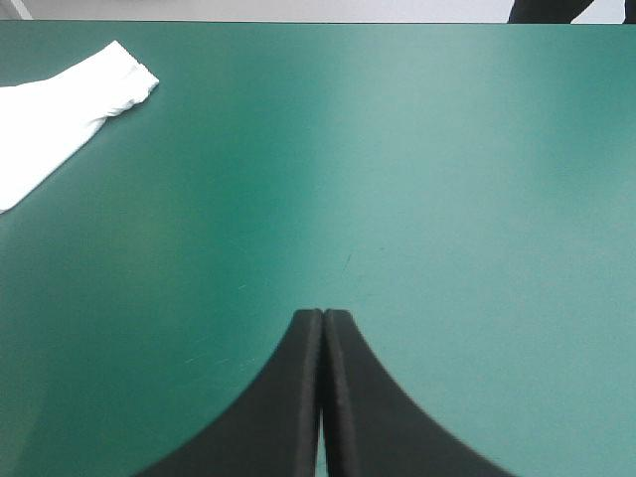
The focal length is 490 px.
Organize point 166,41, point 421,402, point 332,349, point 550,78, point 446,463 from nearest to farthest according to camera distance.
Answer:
point 446,463 → point 332,349 → point 421,402 → point 550,78 → point 166,41

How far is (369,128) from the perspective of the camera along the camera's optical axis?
0.615 m

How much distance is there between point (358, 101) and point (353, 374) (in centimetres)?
58.5

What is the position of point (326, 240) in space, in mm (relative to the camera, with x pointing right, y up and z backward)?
(10, -27, -527)

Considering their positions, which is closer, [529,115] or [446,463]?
[446,463]

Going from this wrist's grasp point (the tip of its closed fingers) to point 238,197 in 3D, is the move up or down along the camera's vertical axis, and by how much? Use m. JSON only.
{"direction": "up", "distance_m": 0.053}

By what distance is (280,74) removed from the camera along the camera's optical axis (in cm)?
69.0

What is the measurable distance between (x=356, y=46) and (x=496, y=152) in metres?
0.265

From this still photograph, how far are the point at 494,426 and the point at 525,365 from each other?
6.2 centimetres

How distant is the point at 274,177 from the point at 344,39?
26.8 cm

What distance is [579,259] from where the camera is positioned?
0.488m

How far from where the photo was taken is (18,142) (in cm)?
64.4

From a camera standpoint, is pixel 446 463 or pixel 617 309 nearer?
pixel 446 463

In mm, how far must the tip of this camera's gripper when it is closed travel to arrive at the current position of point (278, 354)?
31

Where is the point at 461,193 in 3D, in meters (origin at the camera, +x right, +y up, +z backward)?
(0.161, 0.025, -0.546)

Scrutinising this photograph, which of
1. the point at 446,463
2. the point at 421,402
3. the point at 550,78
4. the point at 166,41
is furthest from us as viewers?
the point at 166,41

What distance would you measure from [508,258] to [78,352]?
43.3 cm

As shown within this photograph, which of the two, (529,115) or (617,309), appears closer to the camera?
(617,309)

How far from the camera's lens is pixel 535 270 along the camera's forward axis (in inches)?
19.13

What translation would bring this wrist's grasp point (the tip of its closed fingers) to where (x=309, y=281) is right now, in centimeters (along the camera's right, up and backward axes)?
(-0.9, -3.6, -37.8)

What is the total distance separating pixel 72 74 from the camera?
0.711 meters

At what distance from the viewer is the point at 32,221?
58.1cm

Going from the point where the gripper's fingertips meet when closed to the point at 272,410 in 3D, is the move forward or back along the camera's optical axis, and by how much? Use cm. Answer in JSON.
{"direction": "back", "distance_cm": 4.7}

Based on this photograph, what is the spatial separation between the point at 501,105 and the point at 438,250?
22.9cm

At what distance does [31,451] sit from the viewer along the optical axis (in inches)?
16.98

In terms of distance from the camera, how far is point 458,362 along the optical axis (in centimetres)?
44.2

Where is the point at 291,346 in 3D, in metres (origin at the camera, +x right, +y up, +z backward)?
(-0.005, -0.026, -0.098)
